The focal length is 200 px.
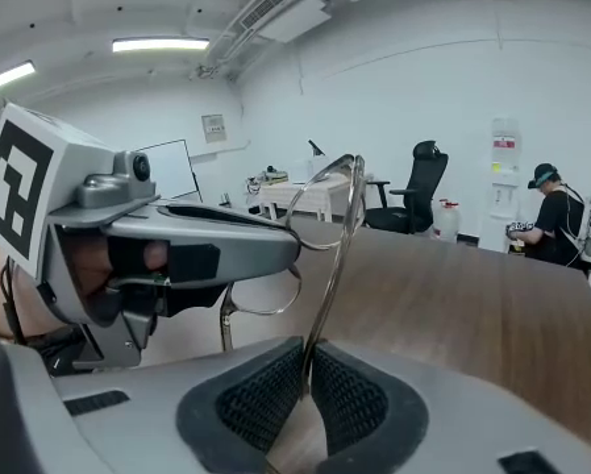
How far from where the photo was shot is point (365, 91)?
2041 mm

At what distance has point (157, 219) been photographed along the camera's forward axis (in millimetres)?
96

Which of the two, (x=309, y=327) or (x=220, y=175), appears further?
(x=220, y=175)

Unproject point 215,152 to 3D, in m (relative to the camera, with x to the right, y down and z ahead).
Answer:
(-1.660, -1.745, 3.820)

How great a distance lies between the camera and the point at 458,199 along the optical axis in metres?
1.725

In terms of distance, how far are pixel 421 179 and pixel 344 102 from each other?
60.64 inches

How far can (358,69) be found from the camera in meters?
1.970

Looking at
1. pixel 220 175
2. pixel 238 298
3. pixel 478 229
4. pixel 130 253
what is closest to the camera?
pixel 130 253

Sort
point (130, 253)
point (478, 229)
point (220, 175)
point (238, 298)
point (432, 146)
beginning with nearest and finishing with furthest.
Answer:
point (130, 253)
point (238, 298)
point (432, 146)
point (478, 229)
point (220, 175)

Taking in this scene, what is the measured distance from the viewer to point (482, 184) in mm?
1491

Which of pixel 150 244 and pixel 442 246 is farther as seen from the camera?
pixel 442 246

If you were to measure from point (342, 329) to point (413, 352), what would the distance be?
0.422 ft

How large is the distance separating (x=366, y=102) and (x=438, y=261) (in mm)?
2424

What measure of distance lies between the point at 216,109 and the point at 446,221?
4.424m

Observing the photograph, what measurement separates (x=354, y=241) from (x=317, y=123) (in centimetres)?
267.5

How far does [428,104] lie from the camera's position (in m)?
1.610

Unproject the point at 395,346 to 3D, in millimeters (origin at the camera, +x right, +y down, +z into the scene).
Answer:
(162, 180, 275)

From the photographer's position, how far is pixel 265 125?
355.6cm

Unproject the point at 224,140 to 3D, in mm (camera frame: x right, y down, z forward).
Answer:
(-1503, -2027, 3874)

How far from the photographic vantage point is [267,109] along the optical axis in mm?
3349

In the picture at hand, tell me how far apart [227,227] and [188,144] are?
430.2 cm

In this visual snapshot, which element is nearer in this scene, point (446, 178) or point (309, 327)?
point (309, 327)

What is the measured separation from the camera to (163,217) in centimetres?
10.0
